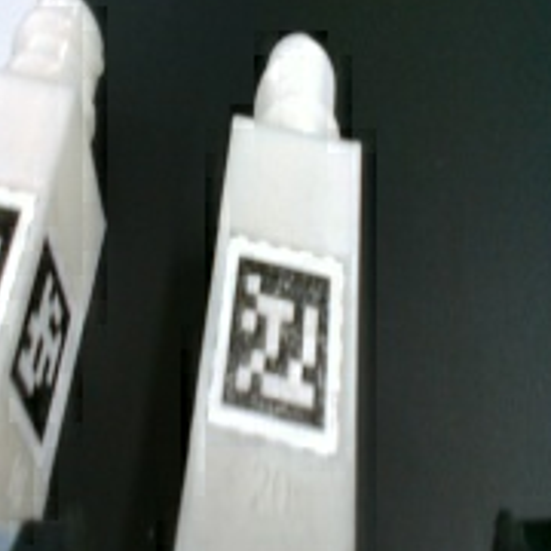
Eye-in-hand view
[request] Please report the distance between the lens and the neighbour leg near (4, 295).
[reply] 0.095 m.
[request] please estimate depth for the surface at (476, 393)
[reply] Maybe 0.129 m.
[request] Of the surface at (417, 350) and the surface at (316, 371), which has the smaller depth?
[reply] the surface at (316, 371)
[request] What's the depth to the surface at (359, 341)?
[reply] I'd estimate 0.131 m.
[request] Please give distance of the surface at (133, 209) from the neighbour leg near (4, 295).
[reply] Straight line: 0.048 m.
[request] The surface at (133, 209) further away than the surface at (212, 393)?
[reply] yes
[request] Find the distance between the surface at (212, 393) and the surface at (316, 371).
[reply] Around 0.020 m, point to point.
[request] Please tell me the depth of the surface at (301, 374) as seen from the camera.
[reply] The surface at (301, 374) sits about 0.092 m away.
